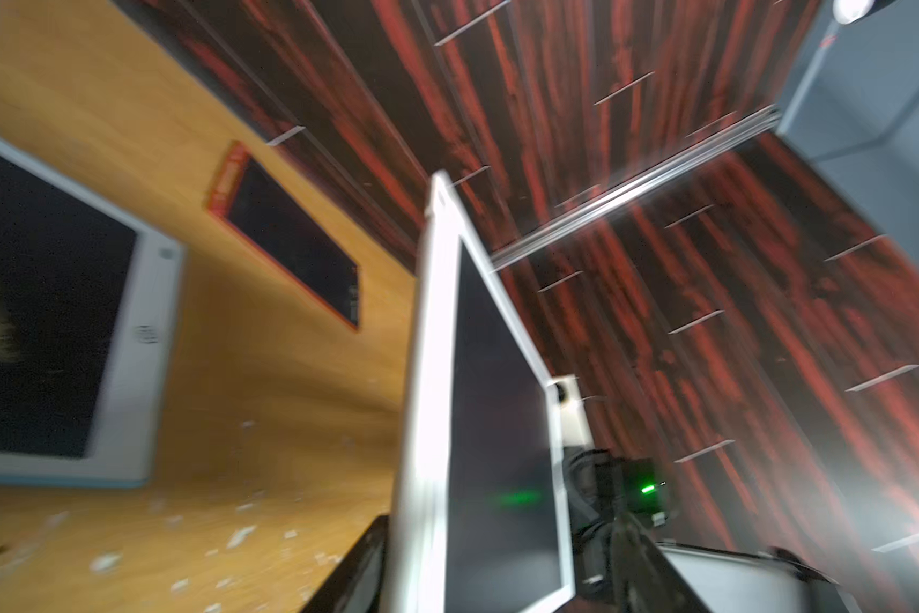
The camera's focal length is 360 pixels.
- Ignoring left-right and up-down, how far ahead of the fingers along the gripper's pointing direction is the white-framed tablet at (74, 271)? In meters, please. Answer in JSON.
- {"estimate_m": 0.157}
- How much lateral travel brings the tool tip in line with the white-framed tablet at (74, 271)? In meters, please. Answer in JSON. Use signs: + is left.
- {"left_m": 0.269}
